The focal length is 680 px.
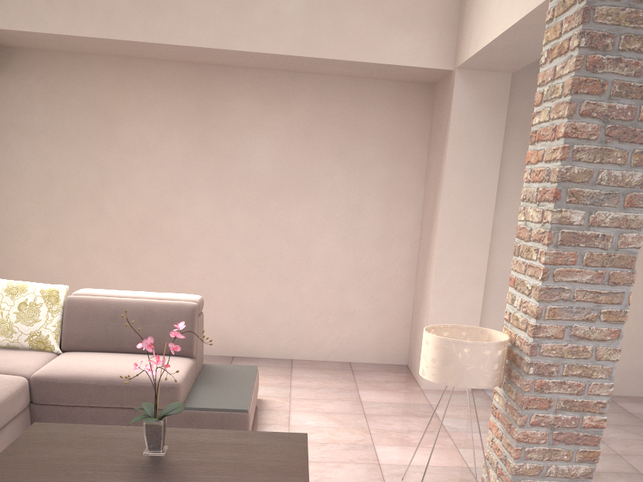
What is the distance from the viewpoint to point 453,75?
5.02m

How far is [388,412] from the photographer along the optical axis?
4477 millimetres

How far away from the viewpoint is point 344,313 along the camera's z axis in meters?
5.81

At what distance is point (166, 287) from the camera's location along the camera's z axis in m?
5.75

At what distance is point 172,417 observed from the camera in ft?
11.9

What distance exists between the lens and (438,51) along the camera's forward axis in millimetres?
5017

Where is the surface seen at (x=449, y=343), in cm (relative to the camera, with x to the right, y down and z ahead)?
(55, 43, 289)

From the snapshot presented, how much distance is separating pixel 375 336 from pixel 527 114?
6.81 feet

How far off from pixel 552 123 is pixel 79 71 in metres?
3.91

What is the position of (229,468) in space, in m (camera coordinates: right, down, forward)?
(-0.36, 0.87, 2.53)

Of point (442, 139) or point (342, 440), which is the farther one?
point (442, 139)

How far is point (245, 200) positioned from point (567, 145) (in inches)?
132

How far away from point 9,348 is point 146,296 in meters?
0.85

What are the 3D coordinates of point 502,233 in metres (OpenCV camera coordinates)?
(1.33, -0.06, 5.12)

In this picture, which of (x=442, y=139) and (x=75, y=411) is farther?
(x=442, y=139)

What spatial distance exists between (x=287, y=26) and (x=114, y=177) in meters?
1.80

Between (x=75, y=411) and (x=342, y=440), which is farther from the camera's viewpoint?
(x=342, y=440)

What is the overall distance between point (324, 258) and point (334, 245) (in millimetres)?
131

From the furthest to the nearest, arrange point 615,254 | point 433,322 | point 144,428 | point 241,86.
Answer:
point 241,86
point 433,322
point 615,254
point 144,428

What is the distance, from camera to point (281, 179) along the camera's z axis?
5722 millimetres

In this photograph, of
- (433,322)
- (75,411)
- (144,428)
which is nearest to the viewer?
(144,428)

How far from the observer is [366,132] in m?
5.72

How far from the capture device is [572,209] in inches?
109
